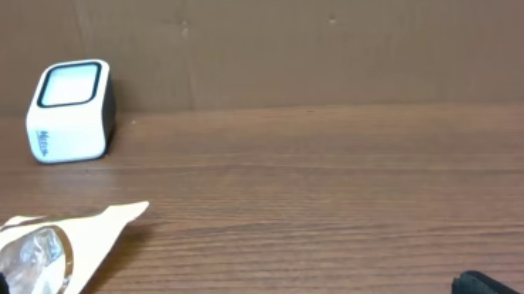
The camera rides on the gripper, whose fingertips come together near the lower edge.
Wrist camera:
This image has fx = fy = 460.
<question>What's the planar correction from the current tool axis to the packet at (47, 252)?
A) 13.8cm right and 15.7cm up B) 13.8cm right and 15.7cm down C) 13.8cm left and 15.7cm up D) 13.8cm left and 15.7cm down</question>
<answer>D) 13.8cm left and 15.7cm down</answer>
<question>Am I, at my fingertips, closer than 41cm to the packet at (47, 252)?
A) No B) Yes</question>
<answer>B) Yes</answer>
